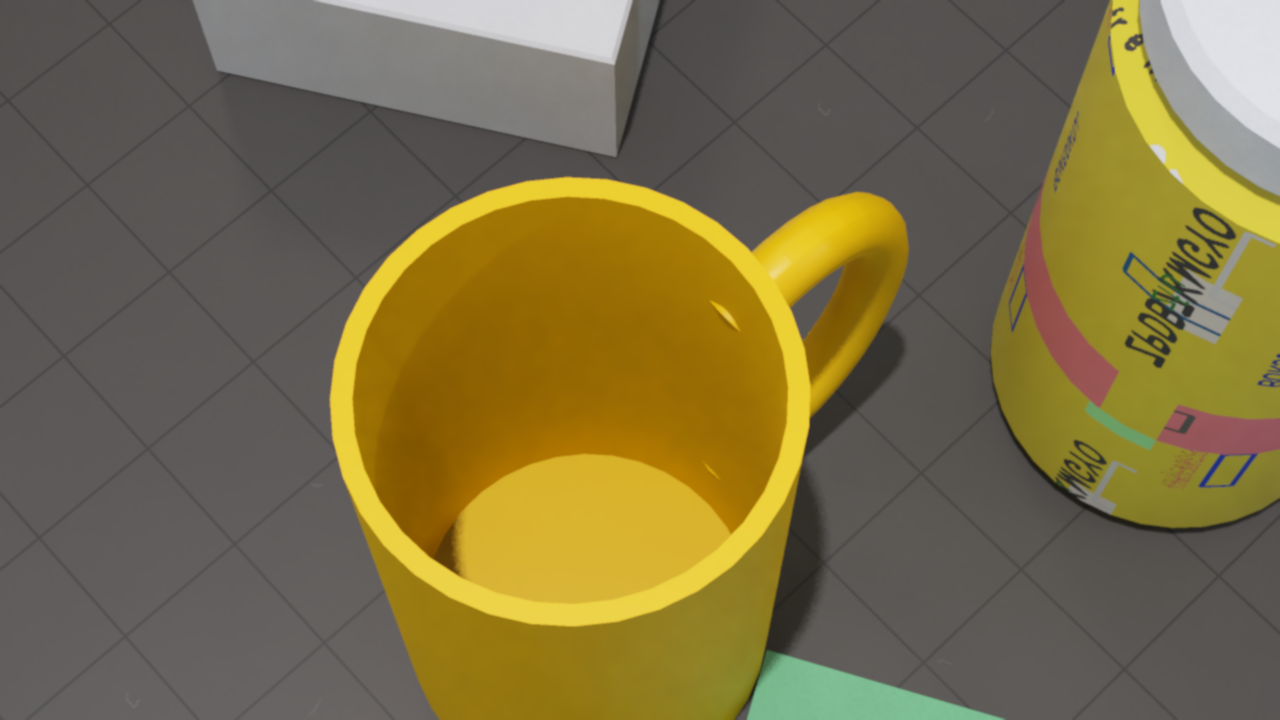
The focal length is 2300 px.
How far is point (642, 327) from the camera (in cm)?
36.6
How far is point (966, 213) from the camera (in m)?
0.449
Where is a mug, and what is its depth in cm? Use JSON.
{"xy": [595, 439], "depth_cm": 41.9}
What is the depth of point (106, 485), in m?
0.429
